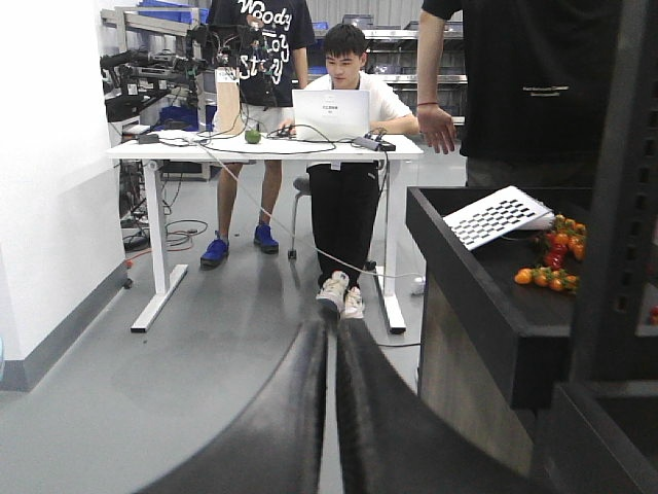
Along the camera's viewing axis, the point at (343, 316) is 2.06 m out.
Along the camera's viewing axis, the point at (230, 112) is 2.27 m out.
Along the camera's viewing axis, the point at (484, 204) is 1.15 m out.
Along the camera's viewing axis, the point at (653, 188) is 0.47 m out.
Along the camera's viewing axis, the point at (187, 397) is 1.67 m out.
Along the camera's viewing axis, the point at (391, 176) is 2.12 m out.
